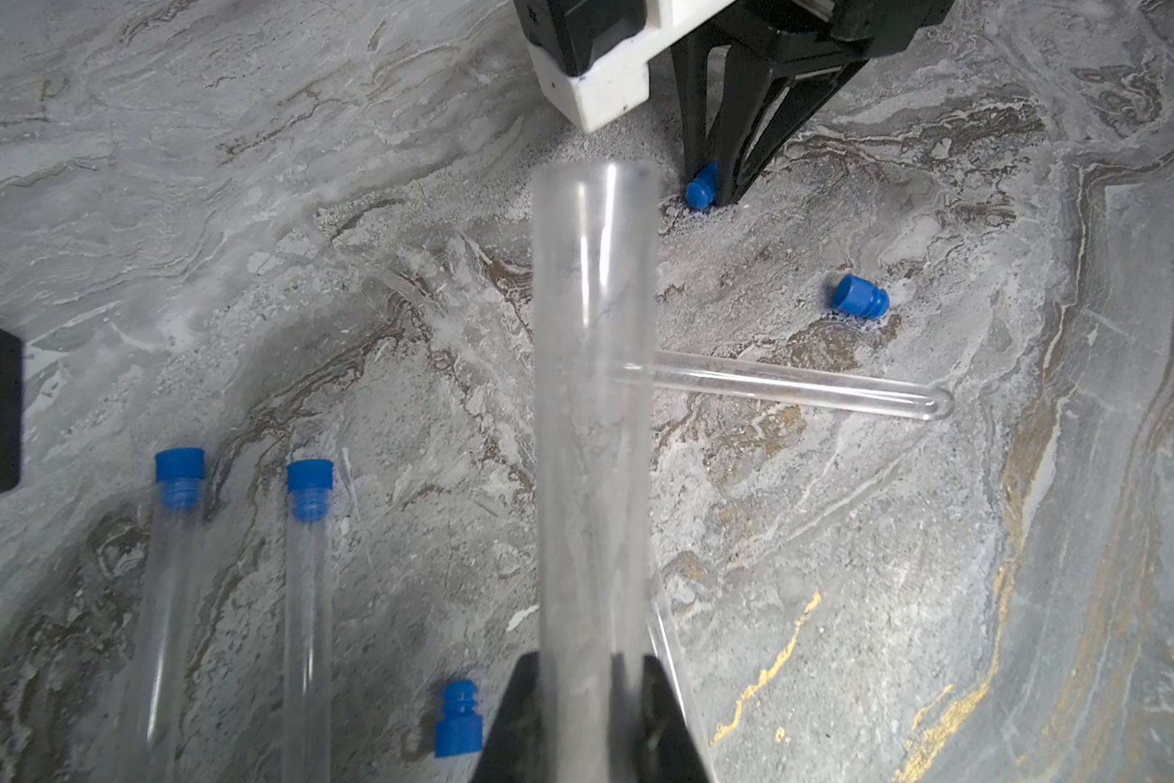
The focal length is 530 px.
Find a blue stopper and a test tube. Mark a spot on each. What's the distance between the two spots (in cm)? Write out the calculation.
Blue stopper: pixel (460, 730), depth ≈ 17.7 cm
Test tube: pixel (695, 373), depth ≈ 23.5 cm
Offset across the image ≈ 14.5 cm
Depth offset = 23.5 - 17.7 = 5.8 cm
Straight-line distance = sqrt(offset across the image^2 + depth offset^2) = sqrt(14.5^2 + 5.8^2) = 15.6 cm
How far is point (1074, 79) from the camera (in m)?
0.30
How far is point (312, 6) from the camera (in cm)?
31.6
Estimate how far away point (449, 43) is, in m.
0.31
